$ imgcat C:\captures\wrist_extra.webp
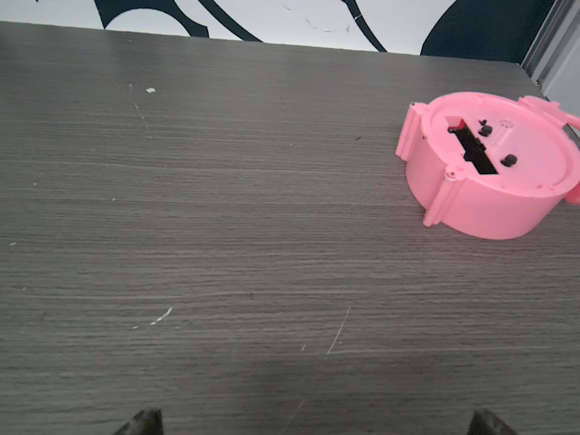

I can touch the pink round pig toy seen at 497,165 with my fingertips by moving 10 centimeters to the right, 5 centimeters up and 13 centimeters forward.
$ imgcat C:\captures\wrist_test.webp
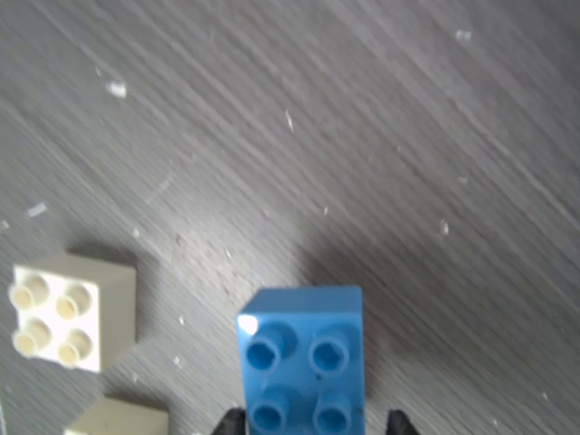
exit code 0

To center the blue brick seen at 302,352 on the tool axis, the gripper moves 1 centimeter to the left and 3 centimeters up.
